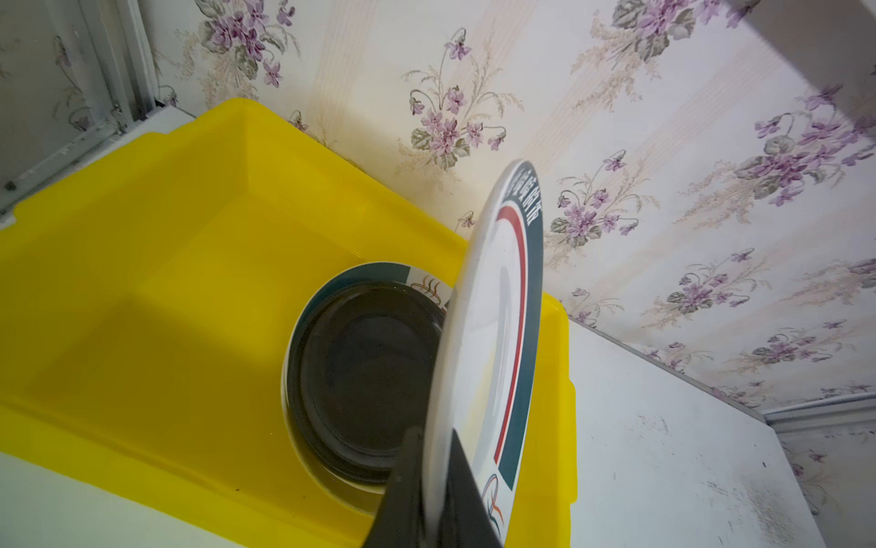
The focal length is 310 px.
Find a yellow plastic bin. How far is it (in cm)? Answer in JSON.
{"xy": [165, 261], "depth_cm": 25.7}
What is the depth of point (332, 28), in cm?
30.3
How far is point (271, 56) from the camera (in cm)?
32.5
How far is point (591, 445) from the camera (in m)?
0.378
